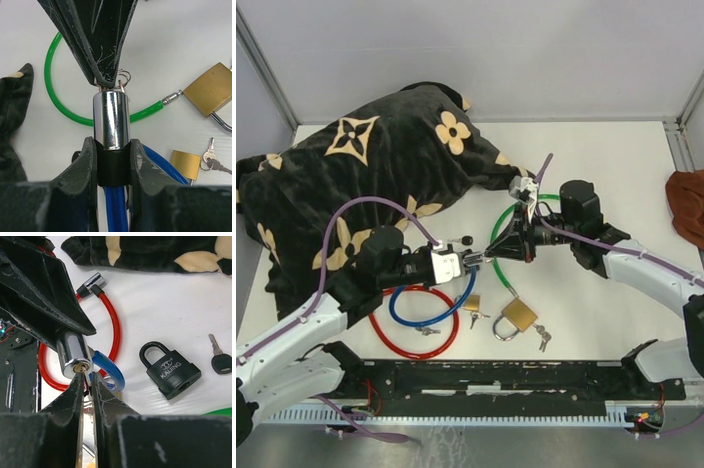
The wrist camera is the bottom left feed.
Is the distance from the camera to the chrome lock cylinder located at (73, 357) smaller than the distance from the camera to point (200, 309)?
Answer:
yep
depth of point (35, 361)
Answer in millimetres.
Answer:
approx. 408 mm
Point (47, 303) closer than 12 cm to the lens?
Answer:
nope
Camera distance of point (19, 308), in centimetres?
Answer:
approx. 16 cm
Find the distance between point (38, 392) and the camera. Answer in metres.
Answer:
approx. 0.37 m
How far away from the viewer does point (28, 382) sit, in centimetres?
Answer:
approx. 39 cm
